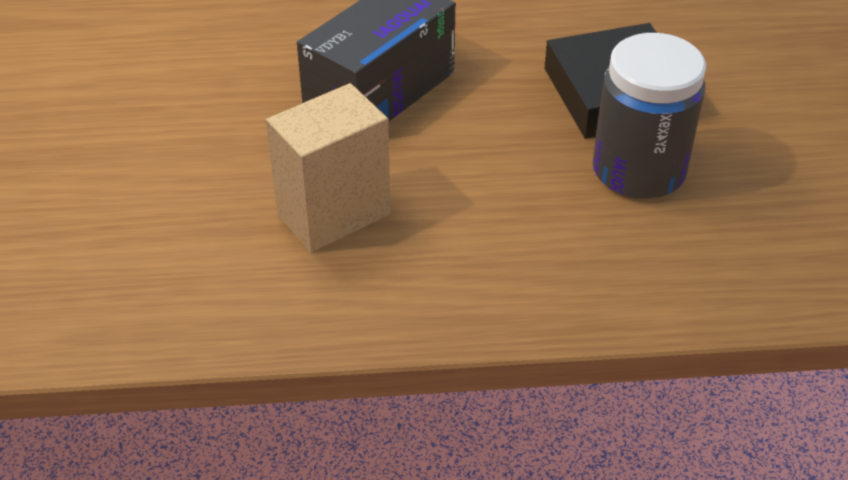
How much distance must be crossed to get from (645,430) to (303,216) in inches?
31.00

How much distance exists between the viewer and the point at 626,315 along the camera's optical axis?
0.800 m

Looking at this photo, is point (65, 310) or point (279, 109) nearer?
point (65, 310)

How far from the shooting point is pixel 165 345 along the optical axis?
0.782 meters

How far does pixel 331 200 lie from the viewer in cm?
81.9

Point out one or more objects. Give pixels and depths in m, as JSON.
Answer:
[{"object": "box", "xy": [381, 52], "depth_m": 0.890}]

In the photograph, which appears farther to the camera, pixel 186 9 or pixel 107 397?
pixel 186 9

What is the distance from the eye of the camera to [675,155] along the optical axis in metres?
0.848

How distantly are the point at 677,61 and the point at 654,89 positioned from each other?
0.036 meters

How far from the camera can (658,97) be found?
80.9 centimetres

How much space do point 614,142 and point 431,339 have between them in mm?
203

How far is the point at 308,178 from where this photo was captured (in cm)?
79.2

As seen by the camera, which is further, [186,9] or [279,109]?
[186,9]

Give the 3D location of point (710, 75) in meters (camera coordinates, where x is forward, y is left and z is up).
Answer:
(0.987, -0.242, 0.139)

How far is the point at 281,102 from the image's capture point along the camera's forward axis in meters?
0.961

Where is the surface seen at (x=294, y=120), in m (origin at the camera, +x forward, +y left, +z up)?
(0.800, 0.089, 0.082)

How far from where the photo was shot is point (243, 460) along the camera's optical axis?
4.721 ft

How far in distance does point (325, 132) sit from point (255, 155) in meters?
0.140
